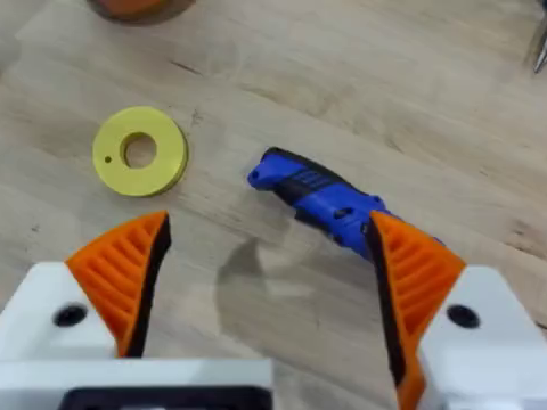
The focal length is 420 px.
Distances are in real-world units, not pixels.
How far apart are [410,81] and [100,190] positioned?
329 mm

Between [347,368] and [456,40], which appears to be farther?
[456,40]

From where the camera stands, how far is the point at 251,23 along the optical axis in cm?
43.1

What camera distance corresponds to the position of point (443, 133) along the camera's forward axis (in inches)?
16.42

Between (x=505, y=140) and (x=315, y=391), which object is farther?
(x=505, y=140)

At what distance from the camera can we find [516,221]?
1.332ft

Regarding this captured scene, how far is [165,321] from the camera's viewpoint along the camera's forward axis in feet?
1.28

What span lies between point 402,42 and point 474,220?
0.629 ft

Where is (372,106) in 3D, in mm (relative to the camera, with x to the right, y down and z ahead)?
(98, -99, 420)

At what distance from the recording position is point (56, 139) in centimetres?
41.4

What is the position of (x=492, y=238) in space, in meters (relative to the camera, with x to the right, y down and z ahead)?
(0.207, 0.032, 0.404)

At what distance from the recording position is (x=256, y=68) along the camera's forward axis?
42.5cm

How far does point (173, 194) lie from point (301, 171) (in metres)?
0.13

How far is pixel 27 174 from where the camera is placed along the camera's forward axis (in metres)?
0.41

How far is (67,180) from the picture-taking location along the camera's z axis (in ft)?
1.34

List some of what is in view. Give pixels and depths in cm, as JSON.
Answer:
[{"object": "utility knife", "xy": [318, 199], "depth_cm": 37.0}]

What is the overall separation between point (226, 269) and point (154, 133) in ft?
0.49
